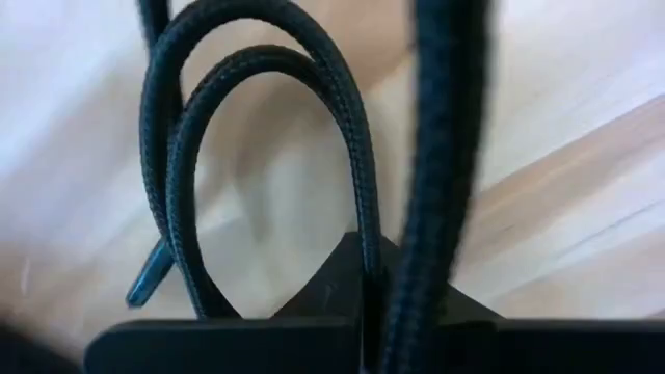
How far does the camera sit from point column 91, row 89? Maybe 3.3 in.
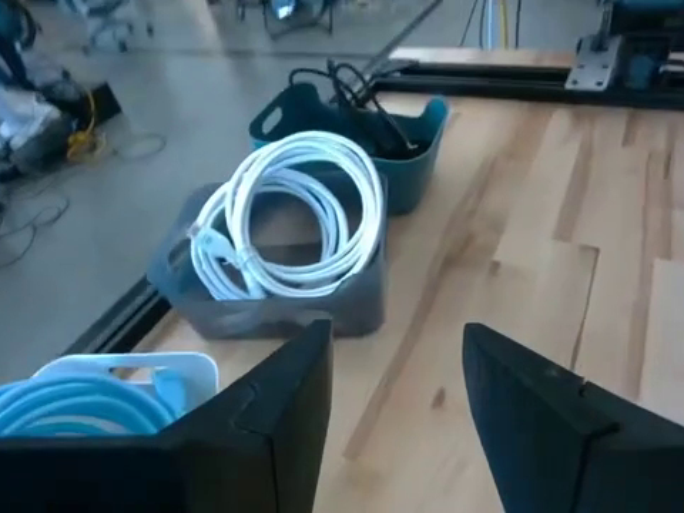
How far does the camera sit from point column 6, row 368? Maybe 66.8 in.
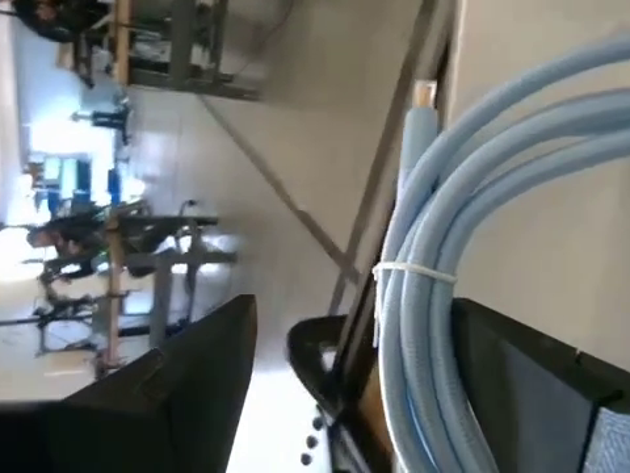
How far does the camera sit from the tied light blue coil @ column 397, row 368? Maybe 3.9 in.
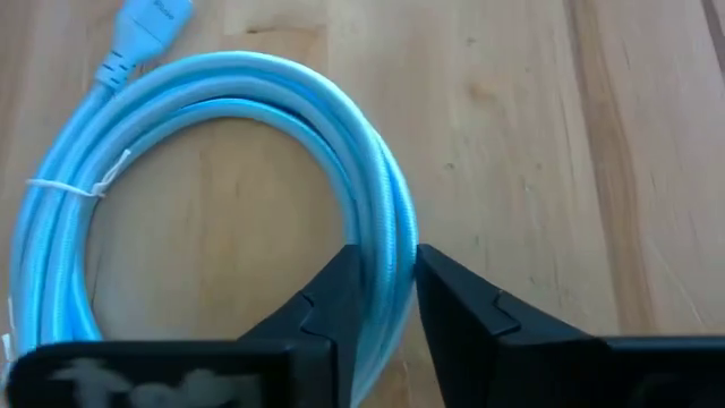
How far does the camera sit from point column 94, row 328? Maybe 4.8 in.
